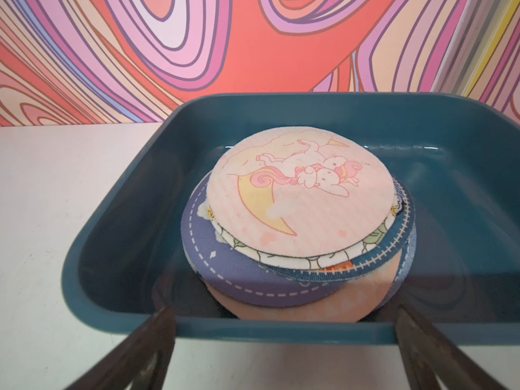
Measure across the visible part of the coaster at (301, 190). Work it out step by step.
Physical size ≈ 16.6 cm
Opposite edges: (212, 171), (387, 214)
Apparent size = √((387 - 212)² + (214 - 171)²) = 180 px
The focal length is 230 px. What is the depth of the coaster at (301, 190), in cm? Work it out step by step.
Depth = focal length · physical size / apparent size = 230 · 16.6 / 180 = 21.2 cm
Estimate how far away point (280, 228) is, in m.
0.177
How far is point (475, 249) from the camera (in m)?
0.203
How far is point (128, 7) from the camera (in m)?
0.321
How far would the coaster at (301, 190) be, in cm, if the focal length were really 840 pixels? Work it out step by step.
Depth = focal length · physical size / apparent size = 840 · 16.6 / 180 = 77.5 cm
